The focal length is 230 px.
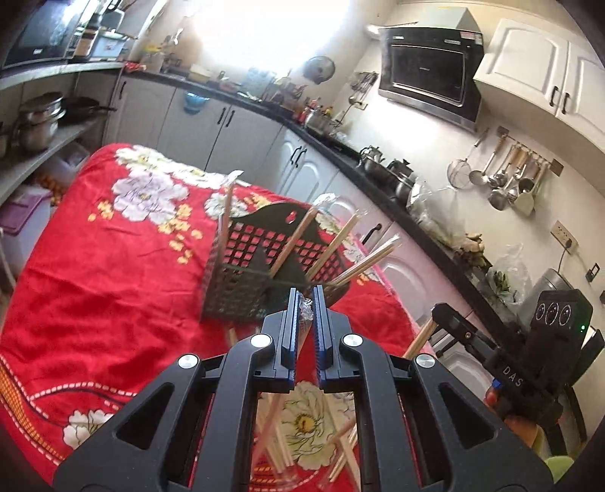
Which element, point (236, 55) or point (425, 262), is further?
point (236, 55)

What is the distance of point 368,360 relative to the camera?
0.07 metres

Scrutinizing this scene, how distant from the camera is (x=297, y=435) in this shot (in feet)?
0.66

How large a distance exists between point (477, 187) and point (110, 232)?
4.527 feet

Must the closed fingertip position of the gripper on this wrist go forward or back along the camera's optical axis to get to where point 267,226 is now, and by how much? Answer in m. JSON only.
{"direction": "forward", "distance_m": 0.167}

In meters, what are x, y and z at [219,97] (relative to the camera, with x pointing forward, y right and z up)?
(1.249, -0.543, 0.938)

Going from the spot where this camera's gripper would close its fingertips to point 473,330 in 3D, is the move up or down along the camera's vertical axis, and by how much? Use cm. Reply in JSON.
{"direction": "down", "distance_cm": 3.8}

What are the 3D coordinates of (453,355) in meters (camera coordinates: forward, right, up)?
(0.470, 0.402, -0.304)

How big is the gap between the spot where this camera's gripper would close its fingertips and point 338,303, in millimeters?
302

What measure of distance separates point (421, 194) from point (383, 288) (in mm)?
328

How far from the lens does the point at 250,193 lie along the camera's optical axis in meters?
0.58

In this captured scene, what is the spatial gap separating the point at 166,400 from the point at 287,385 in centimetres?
4.0

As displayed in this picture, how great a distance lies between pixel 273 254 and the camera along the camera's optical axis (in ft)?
1.07

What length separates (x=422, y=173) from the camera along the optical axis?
1.21 m

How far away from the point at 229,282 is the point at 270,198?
419mm

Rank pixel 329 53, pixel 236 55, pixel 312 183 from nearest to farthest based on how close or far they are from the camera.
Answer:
pixel 312 183 → pixel 236 55 → pixel 329 53

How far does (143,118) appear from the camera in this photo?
111.1 centimetres

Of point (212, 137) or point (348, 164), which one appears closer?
point (348, 164)

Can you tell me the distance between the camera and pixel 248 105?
136.1 cm

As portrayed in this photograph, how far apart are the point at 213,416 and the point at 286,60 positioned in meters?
2.36

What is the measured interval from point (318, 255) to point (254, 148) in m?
1.47

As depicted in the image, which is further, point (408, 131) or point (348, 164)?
point (408, 131)

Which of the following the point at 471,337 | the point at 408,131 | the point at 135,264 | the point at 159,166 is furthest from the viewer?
the point at 408,131

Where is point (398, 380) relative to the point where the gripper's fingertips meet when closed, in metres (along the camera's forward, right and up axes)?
(-0.068, 0.032, -0.011)

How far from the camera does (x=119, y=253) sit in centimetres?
26.0

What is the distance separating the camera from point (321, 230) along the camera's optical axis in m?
0.64

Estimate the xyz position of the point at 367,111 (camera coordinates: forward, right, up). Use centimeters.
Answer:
(166.0, 53.9, 107.5)
